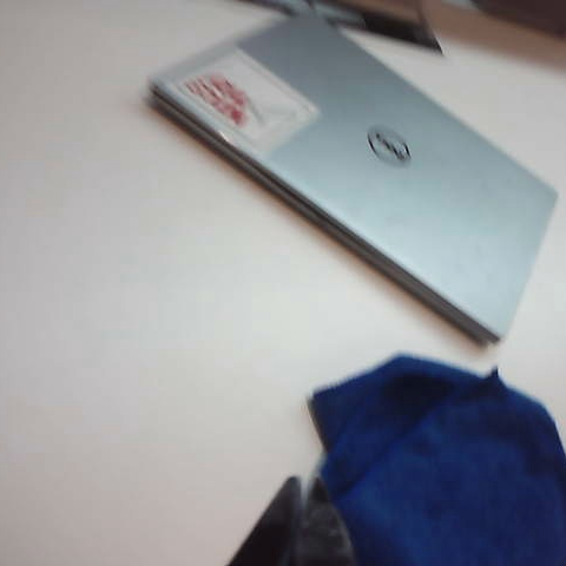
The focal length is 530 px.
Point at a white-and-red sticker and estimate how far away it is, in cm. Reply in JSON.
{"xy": [242, 97], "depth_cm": 41.9}
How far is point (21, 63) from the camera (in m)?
0.37
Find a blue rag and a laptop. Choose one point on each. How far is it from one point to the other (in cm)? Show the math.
Blue rag: pixel (455, 475), depth ≈ 31.5 cm
Laptop: pixel (370, 165), depth ≈ 43.8 cm
Offset in the image plane ≈ 21.5 cm
Depth offset = 43.8 − 31.5 = 12.3 cm
Distance = √(offset in the image plane² + depth offset²) = √(21.5² + 12.3²) = 24.8 cm
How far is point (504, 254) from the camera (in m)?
0.45
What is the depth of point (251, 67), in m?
0.45
